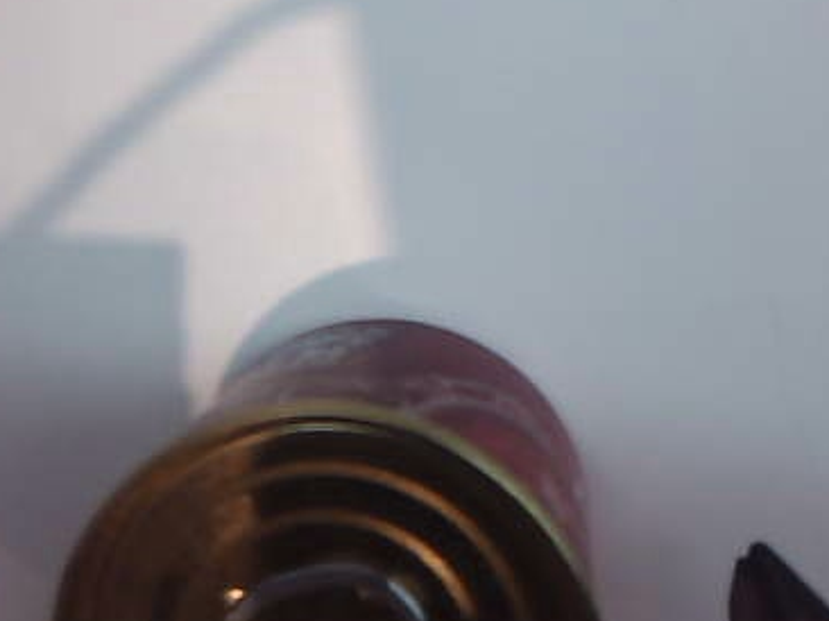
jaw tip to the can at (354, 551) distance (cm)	0.3
